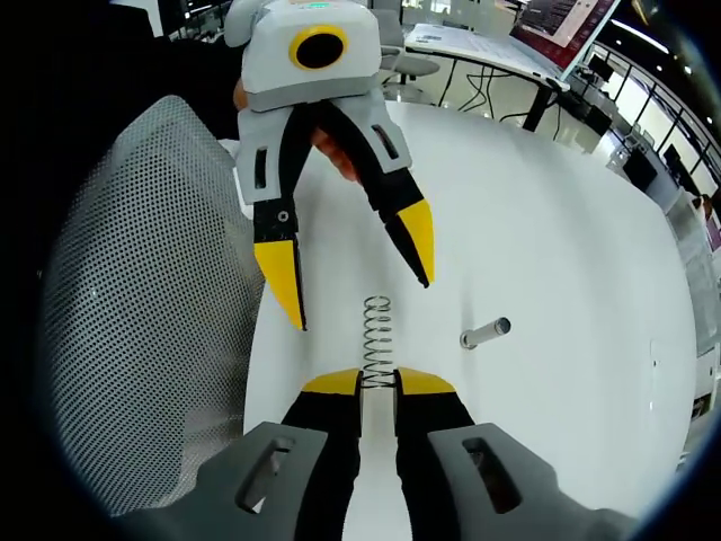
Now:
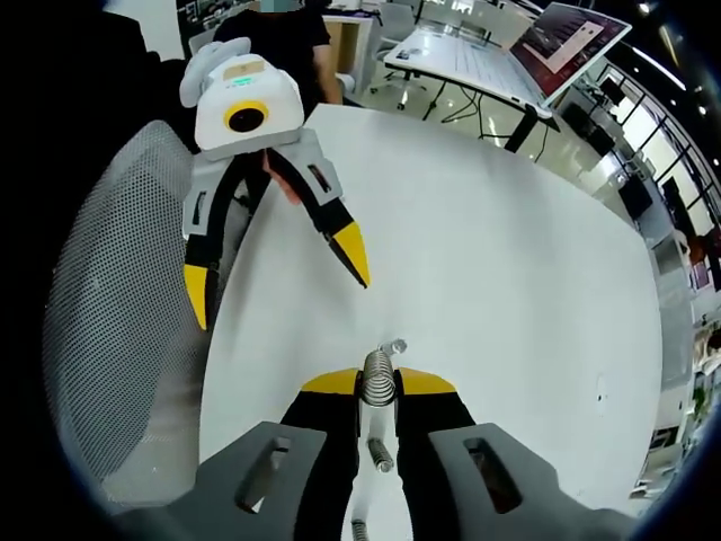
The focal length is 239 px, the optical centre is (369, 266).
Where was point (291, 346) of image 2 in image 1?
[356, 355]
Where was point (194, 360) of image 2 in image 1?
[227, 387]
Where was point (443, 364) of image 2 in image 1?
[526, 349]
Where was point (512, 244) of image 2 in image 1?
[558, 218]
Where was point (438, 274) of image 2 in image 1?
[503, 253]
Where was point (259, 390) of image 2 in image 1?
hidden
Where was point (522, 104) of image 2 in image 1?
[543, 78]
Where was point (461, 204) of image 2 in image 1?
[505, 182]
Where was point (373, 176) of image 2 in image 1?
[413, 160]
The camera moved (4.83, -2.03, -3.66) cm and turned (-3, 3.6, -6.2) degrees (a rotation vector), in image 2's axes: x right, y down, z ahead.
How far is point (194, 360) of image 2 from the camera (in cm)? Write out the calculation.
Same point in image 1: (227, 387)
Lens distortion: too large to triangulate
Depth ≈ 20.4 cm
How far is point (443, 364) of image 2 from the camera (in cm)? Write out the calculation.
Same point in image 1: (526, 349)
Lens distortion: too large to triangulate
Depth ≈ 22.6 cm
